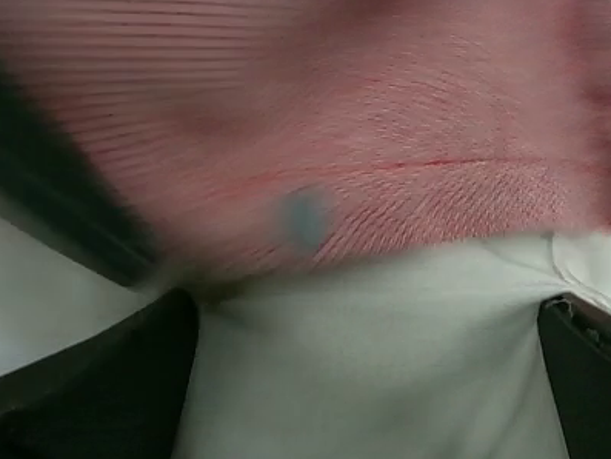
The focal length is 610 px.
- From where this photo was taken, how far away is point (400, 267)? [cm]
- 15.5 cm
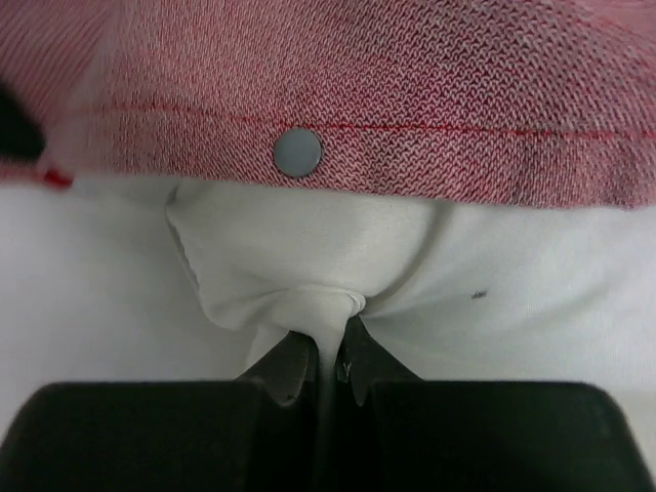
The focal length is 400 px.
- From where this photo was taken, how far away is point (479, 324)? [cm]
- 16.0 cm
